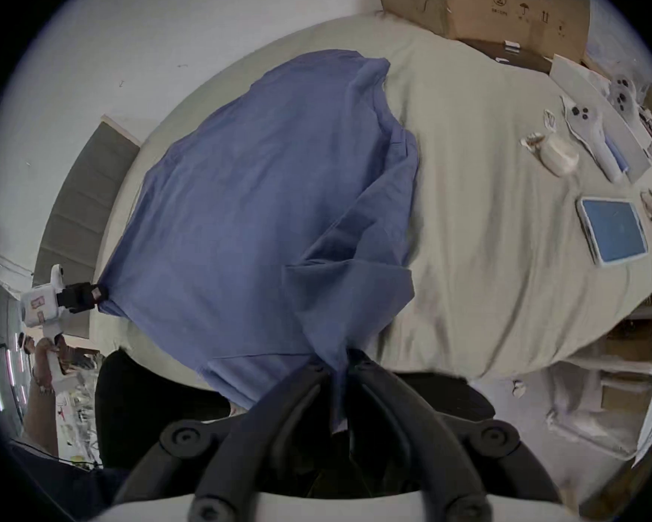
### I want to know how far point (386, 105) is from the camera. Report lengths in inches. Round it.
Its depth is about 8 inches.

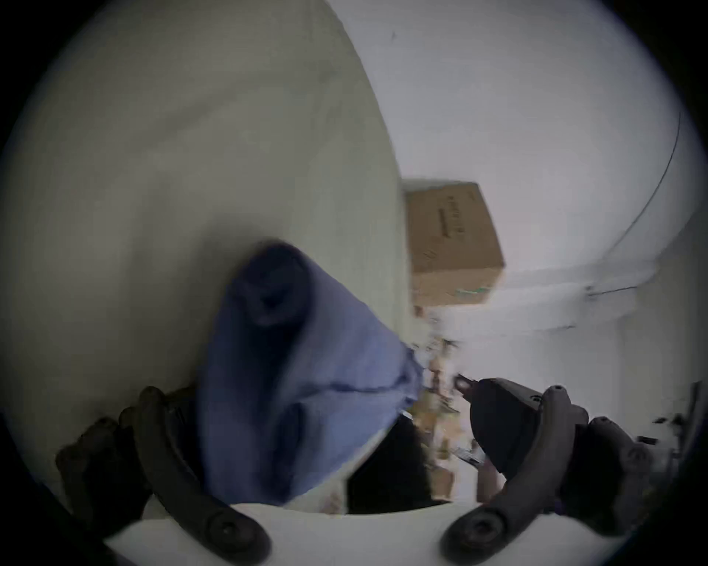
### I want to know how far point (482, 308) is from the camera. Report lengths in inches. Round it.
Its depth is about 102 inches.

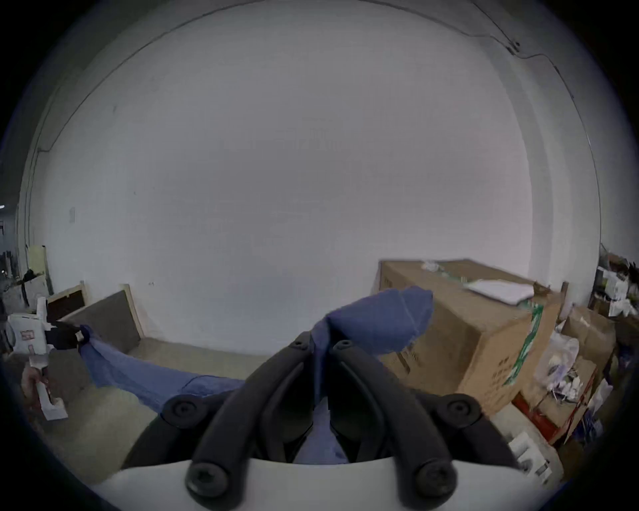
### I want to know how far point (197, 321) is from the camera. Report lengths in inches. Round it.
Its depth is about 34 inches.

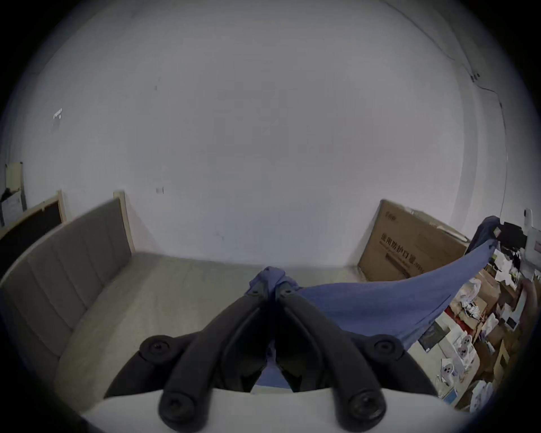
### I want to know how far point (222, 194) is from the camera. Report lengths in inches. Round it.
Its depth is about 29 inches.

